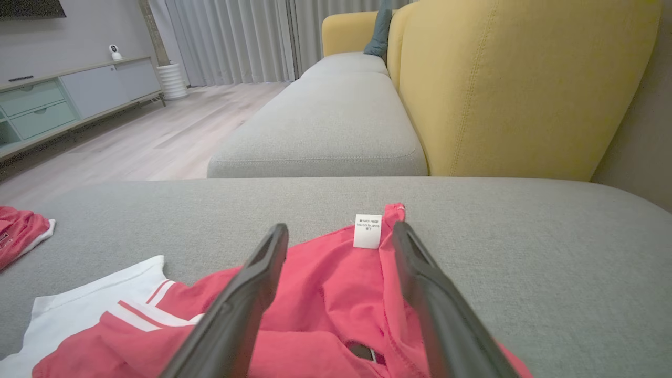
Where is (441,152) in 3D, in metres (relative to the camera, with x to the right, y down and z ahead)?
(0.232, -0.127, 0.570)

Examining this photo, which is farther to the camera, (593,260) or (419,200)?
(419,200)

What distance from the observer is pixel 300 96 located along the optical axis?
98.3 cm

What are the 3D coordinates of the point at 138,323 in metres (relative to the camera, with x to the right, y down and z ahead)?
(-0.163, 0.094, 0.207)

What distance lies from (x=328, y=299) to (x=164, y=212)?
0.306 m

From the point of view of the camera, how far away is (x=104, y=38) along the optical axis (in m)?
2.346

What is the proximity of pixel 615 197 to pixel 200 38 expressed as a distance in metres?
4.354

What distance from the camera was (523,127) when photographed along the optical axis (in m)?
0.454

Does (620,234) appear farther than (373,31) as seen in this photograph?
No

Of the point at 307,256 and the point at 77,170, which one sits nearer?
the point at 307,256

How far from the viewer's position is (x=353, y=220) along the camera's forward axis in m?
0.324

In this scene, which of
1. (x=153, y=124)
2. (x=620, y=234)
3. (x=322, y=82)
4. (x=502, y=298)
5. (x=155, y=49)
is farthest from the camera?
(x=155, y=49)

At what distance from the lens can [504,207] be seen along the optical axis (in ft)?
1.103

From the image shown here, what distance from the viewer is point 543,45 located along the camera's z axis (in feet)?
1.261

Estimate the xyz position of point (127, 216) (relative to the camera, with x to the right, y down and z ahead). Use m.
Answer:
(-0.312, 0.010, 0.378)

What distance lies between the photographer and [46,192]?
132.7cm

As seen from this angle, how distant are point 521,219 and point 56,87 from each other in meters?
2.771

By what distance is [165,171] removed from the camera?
1.410m

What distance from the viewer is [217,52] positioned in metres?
3.440

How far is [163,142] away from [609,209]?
2233 millimetres

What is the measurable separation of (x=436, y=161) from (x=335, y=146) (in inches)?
9.40

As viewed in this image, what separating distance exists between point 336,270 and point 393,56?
168.1 centimetres

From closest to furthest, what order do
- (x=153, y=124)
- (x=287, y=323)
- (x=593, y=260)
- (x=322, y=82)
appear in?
(x=287, y=323) → (x=593, y=260) → (x=322, y=82) → (x=153, y=124)
